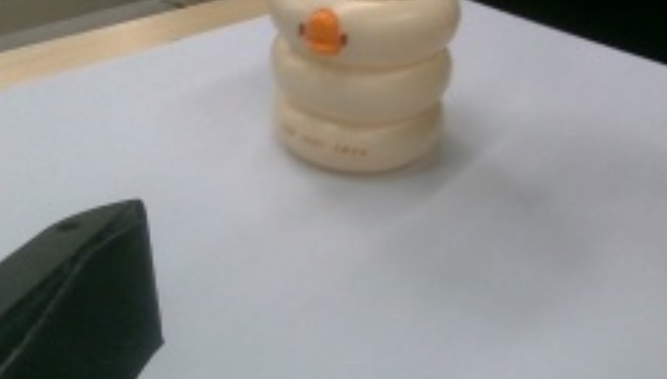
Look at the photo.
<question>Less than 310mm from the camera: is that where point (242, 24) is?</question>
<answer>no</answer>
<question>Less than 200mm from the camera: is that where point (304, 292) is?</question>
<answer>no</answer>
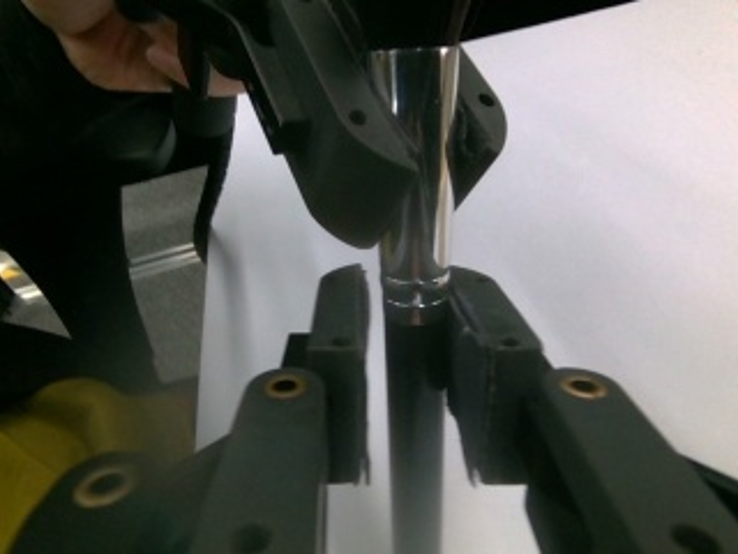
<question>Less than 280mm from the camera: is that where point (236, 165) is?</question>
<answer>no</answer>
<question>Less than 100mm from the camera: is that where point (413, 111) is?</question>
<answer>yes</answer>
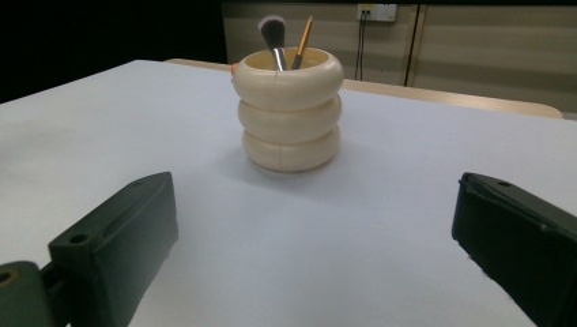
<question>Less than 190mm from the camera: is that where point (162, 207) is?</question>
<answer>yes</answer>
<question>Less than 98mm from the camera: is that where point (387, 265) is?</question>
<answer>no</answer>
